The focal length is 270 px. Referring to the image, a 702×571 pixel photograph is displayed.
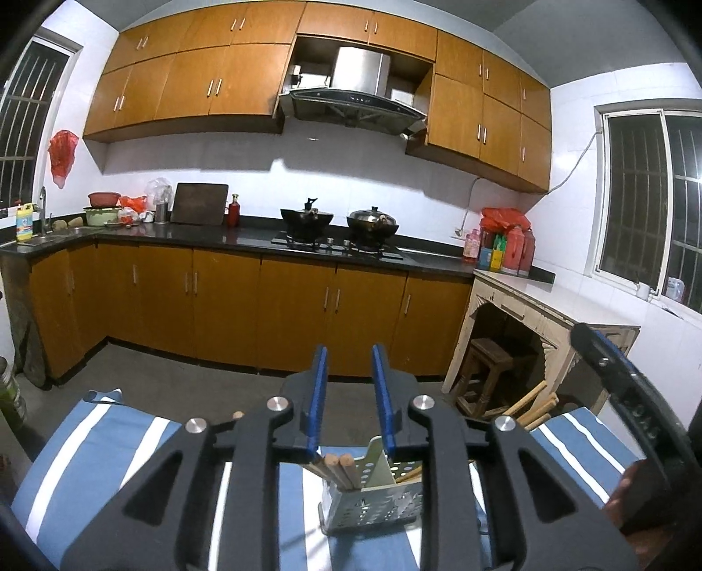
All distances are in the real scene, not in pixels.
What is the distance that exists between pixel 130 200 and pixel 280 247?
53.38 inches

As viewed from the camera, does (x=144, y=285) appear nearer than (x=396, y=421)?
No

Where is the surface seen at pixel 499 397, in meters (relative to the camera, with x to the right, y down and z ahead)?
(0.919, 0.687, 1.380)

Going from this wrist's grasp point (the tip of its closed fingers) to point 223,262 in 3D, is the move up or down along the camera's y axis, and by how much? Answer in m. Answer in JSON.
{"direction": "up", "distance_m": 0.154}

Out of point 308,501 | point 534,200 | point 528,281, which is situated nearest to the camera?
point 308,501

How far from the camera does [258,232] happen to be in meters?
1.583

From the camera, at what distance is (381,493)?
19.3 cm

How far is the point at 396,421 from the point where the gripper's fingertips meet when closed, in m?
0.056

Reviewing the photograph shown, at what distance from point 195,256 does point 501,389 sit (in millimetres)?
1955

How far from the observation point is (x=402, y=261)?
141.7 cm

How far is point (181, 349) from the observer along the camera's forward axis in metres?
1.351

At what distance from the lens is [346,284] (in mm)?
1358

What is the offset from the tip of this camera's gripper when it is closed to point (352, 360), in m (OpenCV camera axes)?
(0.013, 0.391, 1.376)

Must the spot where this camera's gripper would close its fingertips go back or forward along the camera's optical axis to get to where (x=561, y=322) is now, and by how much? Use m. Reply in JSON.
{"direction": "forward", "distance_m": 0.616}

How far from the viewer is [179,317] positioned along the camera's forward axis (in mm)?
1287

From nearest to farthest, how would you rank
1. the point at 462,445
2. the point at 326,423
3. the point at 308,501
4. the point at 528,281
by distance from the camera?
1. the point at 462,445
2. the point at 308,501
3. the point at 326,423
4. the point at 528,281

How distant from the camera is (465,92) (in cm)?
130.4

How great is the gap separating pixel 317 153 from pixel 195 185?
88.1cm

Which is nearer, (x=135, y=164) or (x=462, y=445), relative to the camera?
(x=462, y=445)

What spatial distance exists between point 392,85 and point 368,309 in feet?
5.326

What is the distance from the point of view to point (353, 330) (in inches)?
56.76

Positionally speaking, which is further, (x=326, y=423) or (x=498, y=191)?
(x=498, y=191)

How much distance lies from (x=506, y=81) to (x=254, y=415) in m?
2.289

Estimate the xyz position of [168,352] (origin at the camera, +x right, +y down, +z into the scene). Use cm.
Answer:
(-112.5, 40.6, 135.8)

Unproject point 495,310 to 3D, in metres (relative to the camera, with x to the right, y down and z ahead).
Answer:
(0.889, 0.147, 1.483)

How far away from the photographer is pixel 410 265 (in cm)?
137.0

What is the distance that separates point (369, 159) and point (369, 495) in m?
1.869
